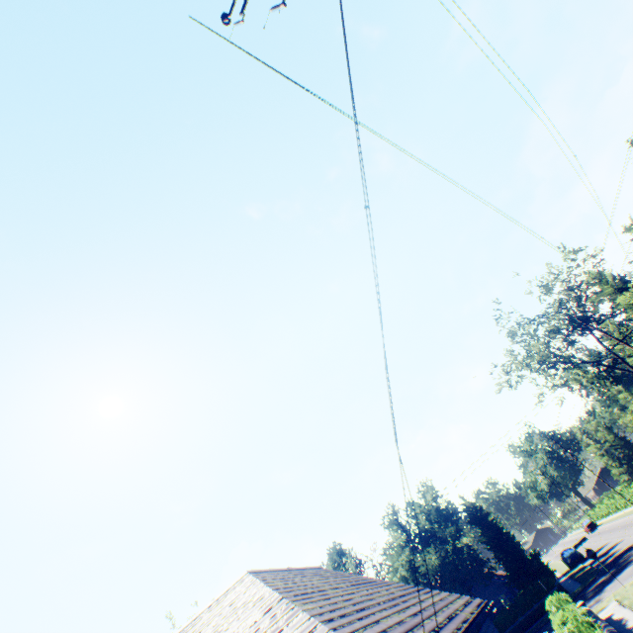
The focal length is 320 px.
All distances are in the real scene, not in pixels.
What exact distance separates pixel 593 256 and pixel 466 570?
1463 inches

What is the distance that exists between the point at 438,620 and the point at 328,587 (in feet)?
11.7

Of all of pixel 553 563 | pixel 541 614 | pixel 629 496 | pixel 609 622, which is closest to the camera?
pixel 609 622

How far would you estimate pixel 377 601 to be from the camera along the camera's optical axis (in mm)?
8727

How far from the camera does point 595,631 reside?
841 cm

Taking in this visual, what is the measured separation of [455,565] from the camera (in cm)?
3431

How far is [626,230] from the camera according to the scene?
1889 centimetres

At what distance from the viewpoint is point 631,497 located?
43.6 meters

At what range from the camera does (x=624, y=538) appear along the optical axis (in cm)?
2988

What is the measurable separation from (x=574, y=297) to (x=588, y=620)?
3732cm

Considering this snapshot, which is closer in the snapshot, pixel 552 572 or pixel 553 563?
pixel 552 572

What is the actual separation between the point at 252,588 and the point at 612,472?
92.3 m

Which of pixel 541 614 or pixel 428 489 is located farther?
pixel 428 489

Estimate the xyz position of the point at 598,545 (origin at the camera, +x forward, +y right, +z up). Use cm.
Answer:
(3797, 3388, -2747)

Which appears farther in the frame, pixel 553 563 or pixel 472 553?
pixel 553 563

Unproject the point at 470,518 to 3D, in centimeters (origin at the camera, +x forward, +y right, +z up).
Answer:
(3500, 1701, -2237)

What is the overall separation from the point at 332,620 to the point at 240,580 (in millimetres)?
5689

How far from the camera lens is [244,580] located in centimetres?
1030

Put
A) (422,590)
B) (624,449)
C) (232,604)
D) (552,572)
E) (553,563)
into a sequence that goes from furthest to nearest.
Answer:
(624,449) → (553,563) → (552,572) → (422,590) → (232,604)

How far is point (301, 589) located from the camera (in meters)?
8.94

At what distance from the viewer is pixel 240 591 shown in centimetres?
978

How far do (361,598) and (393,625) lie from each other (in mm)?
2673

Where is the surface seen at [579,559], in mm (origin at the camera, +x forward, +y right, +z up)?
(36594, 30361, -28074)
